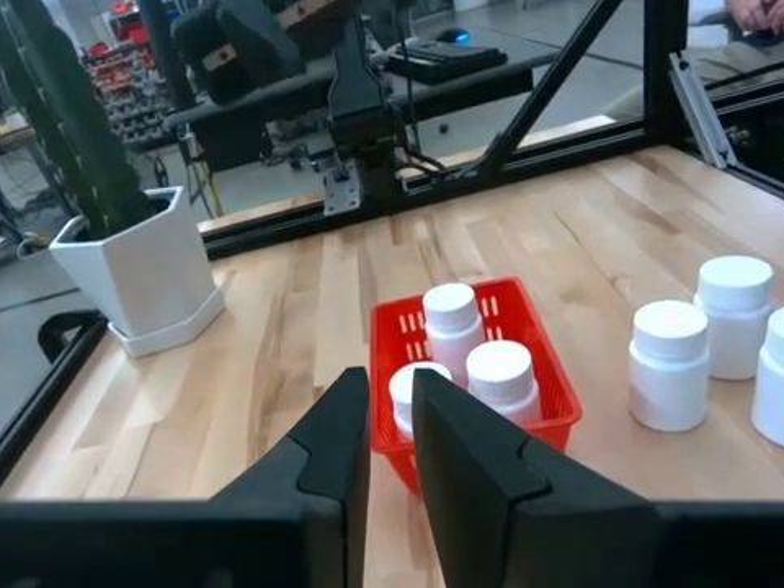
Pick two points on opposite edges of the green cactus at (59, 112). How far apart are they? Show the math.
Physical span: about 6.4 cm
Opposite edges: (34, 126), (96, 94)
Span in the image = sqrt((96 - 34)^2 + (126 - 94)^2) = 70 px
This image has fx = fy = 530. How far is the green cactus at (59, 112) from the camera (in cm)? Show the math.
Distance = focal length * physical span / span in the image = 530 * 6.4 / 70 = 48.5 cm
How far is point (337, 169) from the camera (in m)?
0.79
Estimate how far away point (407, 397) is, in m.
0.29
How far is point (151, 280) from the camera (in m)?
0.52
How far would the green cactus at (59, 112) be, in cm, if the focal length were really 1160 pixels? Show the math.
Distance = focal length * physical span / span in the image = 1160 * 6.4 / 70 = 106.1 cm
